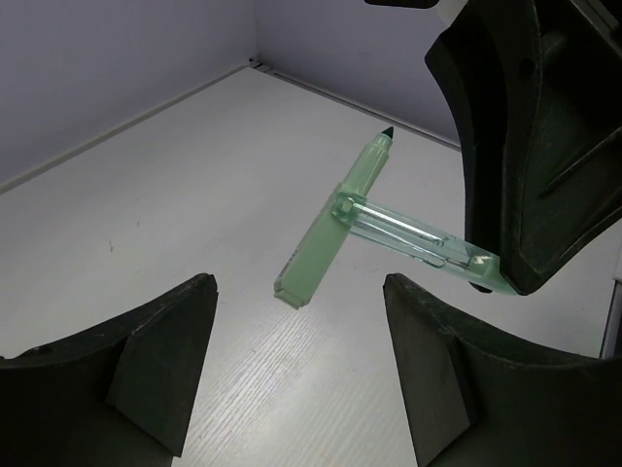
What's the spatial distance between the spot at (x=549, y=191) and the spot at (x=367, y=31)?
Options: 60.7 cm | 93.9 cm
60.7 cm

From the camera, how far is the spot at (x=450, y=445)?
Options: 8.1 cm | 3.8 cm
8.1 cm

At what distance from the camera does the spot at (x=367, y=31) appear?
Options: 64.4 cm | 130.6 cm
64.4 cm

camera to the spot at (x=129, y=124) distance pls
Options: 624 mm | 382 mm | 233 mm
624 mm

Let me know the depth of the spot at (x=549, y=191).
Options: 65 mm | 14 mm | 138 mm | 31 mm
138 mm

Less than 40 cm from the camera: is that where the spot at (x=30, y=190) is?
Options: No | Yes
No

